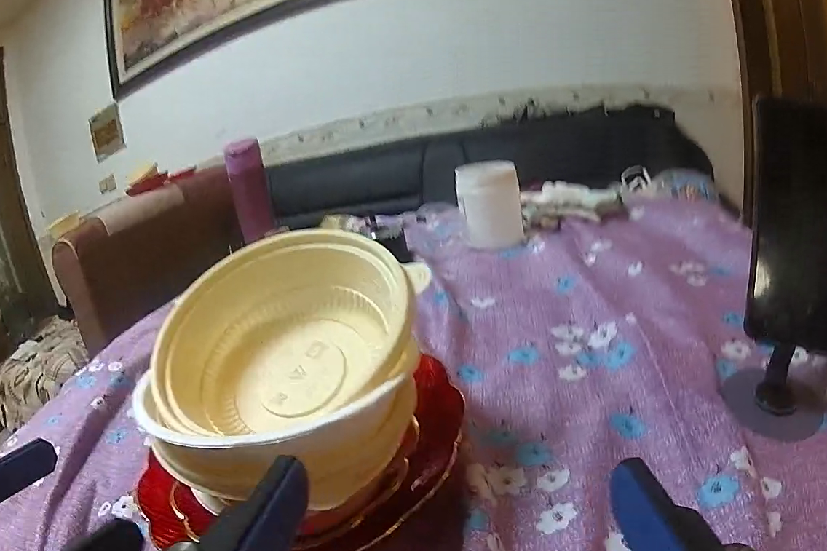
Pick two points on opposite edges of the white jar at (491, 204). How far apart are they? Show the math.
Actual span ≈ 8.1 cm
Edges: (460, 210), (520, 200)
Span in pixels = sqrt((520 - 460)^2 + (210 - 200)^2) = 61 px
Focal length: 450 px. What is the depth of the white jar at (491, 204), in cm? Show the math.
Depth = focal length * actual span / span in pixels = 450 * 8.1 / 61 = 59.8 cm
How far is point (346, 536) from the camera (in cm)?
19.8
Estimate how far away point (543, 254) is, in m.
0.53
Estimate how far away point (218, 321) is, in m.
0.24
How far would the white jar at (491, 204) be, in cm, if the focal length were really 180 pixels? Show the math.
Depth = focal length * actual span / span in pixels = 180 * 8.1 / 61 = 23.9 cm
